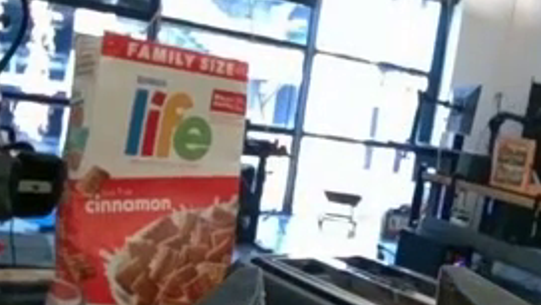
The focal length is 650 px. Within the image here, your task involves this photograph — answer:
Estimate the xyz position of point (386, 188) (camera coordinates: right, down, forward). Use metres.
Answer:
(1.055, 0.328, 5.805)

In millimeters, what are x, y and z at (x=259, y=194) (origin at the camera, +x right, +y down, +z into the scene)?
(-82, 349, 5334)

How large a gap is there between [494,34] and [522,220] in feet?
8.315

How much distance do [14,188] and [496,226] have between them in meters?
3.552

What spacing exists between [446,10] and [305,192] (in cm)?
208.6

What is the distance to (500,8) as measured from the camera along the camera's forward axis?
565.0cm

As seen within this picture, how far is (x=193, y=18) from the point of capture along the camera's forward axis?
5.373 m

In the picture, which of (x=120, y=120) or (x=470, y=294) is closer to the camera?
(x=470, y=294)

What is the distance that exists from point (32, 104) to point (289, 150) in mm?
2062

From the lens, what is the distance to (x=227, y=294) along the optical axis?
9.2cm

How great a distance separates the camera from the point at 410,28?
581.7 cm

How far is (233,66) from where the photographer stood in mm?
752

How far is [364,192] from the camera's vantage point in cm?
576.6

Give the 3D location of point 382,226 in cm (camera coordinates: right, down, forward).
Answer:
(101.7, 66.7, 577.6)

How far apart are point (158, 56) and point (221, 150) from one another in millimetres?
135

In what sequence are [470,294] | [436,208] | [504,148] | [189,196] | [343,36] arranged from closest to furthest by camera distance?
[470,294]
[189,196]
[504,148]
[436,208]
[343,36]

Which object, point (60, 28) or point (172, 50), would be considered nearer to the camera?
point (172, 50)

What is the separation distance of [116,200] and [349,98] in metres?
5.153

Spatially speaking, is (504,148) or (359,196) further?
(359,196)

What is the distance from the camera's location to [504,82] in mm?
5606

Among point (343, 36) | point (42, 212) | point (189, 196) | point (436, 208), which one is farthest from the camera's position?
point (343, 36)

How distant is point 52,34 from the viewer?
497.3 cm

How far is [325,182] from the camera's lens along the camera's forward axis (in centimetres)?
568.2
